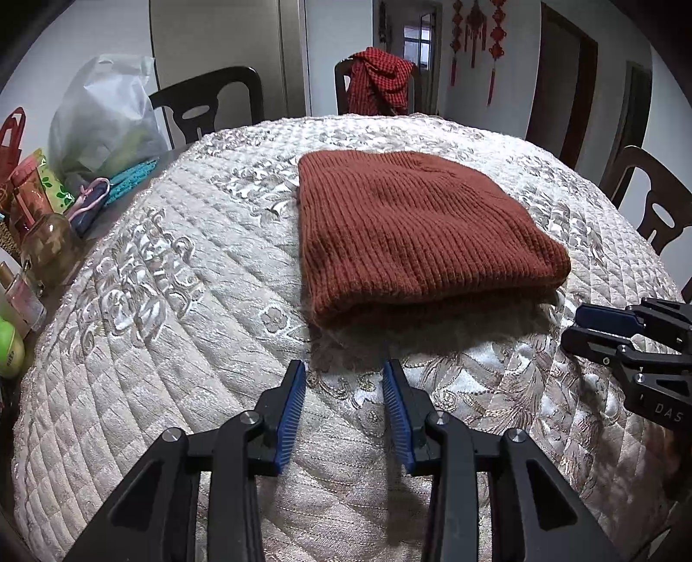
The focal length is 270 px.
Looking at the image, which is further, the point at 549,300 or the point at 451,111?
the point at 451,111

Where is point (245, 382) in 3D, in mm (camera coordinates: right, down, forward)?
(-50, 44, 126)

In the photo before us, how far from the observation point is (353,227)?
137 millimetres

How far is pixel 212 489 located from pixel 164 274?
0.608 ft

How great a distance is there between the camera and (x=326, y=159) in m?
0.220

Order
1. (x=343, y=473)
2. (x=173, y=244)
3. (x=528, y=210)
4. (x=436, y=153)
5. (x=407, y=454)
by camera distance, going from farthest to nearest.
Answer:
(x=436, y=153)
(x=528, y=210)
(x=173, y=244)
(x=343, y=473)
(x=407, y=454)

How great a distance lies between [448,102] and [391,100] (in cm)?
252.0

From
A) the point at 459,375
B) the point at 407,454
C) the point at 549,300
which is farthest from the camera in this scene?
the point at 549,300

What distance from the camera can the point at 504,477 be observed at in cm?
5.2

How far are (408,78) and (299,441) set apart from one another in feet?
4.265

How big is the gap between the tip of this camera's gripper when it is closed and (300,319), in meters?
0.039

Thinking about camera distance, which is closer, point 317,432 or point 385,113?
point 317,432

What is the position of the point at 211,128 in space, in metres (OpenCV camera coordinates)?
(-0.375, -0.484, 0.582)

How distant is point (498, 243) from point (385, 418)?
0.117 meters

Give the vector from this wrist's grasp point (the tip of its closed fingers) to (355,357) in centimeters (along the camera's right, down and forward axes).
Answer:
(0.7, -0.4, 0.5)

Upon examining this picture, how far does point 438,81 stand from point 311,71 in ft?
8.109

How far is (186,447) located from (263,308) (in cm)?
10.4

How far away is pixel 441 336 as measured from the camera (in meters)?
0.142

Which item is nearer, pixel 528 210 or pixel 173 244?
pixel 173 244

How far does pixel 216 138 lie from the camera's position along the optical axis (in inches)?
17.36

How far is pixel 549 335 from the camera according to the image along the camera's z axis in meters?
0.137

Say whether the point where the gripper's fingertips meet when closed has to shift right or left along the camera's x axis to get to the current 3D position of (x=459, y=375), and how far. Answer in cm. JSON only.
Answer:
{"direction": "right", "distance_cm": 6.2}

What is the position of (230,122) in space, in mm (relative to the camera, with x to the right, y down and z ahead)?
(-319, -498, 592)

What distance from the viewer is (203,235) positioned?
212 millimetres

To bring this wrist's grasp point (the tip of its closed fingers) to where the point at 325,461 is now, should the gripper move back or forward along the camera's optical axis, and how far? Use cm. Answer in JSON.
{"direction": "back", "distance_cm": 2.9}

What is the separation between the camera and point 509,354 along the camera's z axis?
0.432 feet

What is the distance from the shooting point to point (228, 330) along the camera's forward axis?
0.147 m
